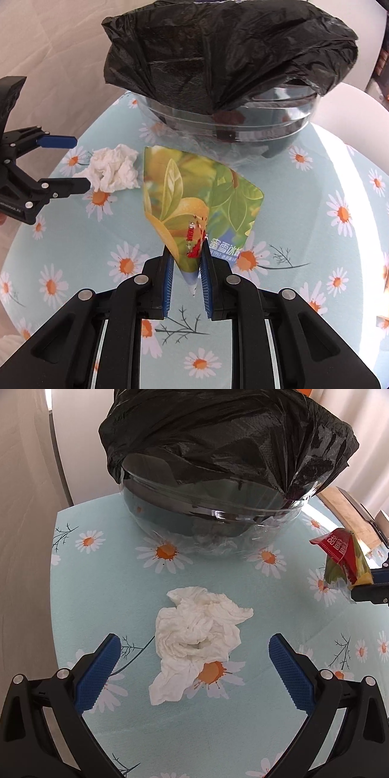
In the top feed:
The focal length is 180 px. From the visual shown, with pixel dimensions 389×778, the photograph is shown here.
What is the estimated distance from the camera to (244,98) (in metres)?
0.106

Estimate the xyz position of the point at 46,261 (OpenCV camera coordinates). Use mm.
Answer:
(-220, 99, 194)

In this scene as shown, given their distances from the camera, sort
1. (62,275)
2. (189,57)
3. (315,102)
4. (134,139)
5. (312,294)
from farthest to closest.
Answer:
(134,139) > (62,275) > (312,294) > (315,102) > (189,57)

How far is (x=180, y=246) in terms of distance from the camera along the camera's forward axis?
0.331 feet

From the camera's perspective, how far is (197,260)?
104 mm

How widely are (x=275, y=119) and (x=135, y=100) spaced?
0.291 metres

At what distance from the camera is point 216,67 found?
0.090m

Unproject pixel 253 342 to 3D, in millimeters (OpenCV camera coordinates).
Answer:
(19, 45, 41)

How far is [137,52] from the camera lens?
9.9 cm

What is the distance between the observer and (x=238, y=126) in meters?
0.143

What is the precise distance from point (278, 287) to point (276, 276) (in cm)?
1.4

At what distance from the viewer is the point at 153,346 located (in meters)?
0.147

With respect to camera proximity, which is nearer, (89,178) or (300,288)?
(300,288)

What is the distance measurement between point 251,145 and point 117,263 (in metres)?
0.196

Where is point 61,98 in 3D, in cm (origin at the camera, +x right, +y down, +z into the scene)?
(-36.7, -27.6, 36.3)

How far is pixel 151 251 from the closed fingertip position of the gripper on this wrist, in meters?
0.083

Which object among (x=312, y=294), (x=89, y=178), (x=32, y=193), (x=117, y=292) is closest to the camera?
(x=117, y=292)

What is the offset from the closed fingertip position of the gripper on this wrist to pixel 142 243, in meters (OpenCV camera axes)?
(-0.053, 0.017, 0.073)

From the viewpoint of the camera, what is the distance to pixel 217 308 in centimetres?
6.2

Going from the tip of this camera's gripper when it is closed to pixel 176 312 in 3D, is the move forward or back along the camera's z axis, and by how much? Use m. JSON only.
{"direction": "forward", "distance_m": 0.037}

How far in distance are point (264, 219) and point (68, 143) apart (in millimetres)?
277

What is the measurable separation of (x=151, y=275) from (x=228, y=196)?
71mm

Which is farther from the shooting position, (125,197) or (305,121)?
(125,197)

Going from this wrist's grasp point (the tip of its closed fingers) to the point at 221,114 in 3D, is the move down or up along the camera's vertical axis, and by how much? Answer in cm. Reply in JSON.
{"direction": "up", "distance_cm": 10.1}

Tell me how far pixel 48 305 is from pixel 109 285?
12.4cm

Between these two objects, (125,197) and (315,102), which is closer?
(315,102)

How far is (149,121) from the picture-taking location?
0.939 ft
